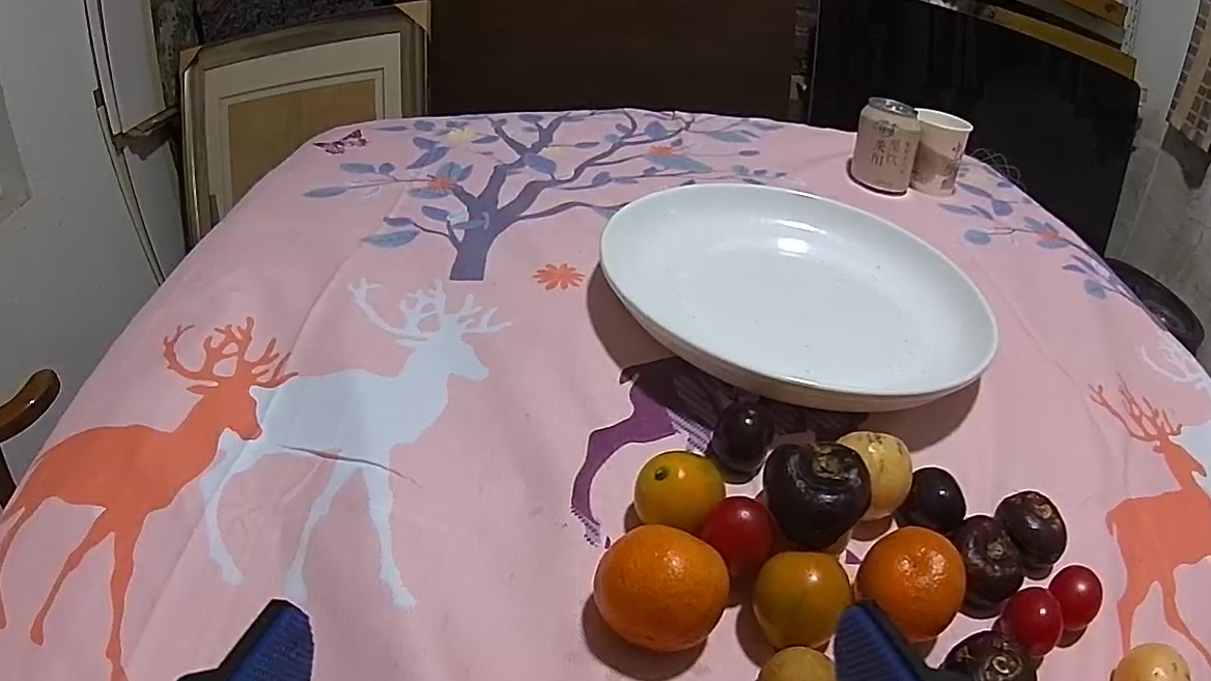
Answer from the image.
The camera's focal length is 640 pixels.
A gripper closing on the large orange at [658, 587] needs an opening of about 0.045 meters.
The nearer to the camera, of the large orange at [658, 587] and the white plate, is the large orange.
